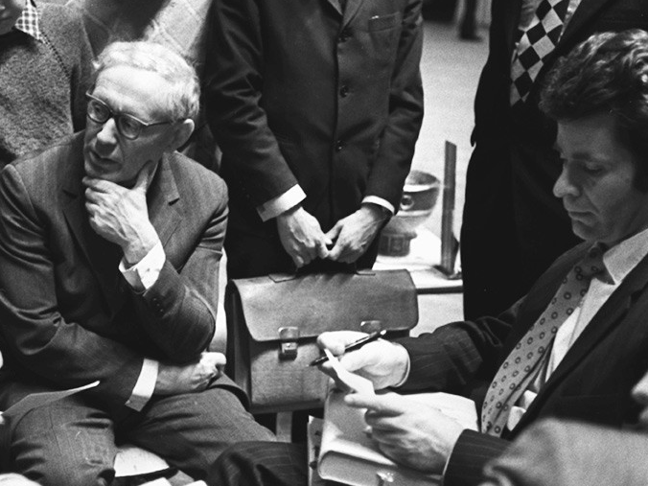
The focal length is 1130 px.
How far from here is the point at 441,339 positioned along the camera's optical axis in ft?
8.29

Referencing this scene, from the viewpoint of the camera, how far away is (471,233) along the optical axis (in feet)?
11.9

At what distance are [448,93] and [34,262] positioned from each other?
635 cm

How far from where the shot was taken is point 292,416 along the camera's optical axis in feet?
10.6

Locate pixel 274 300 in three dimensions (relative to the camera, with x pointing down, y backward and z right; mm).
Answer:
(150, -2949, -129)

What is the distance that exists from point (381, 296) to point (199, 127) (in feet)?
2.99

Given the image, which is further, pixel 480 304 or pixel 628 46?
pixel 480 304

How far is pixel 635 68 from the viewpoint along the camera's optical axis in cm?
211

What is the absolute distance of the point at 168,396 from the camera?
2706mm

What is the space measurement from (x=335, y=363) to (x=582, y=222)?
0.54 meters

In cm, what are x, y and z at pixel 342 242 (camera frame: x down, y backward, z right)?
(0, -328, 5)

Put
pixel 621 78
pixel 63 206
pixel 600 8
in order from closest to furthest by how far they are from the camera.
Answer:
pixel 621 78 → pixel 63 206 → pixel 600 8

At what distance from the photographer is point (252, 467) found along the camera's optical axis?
2337mm

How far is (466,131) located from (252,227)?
4347mm

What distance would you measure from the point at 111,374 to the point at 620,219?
1.20 m

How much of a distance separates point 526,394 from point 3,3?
1.73 meters

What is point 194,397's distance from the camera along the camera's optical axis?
8.89 feet

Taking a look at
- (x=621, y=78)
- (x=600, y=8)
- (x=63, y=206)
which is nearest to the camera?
(x=621, y=78)

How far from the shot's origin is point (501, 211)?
3.53 m

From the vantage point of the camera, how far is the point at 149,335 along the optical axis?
2.66 meters

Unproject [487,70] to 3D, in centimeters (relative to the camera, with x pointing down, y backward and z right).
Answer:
(-53, -352, 50)

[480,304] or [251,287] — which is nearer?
[251,287]

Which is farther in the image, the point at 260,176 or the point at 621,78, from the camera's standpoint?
the point at 260,176
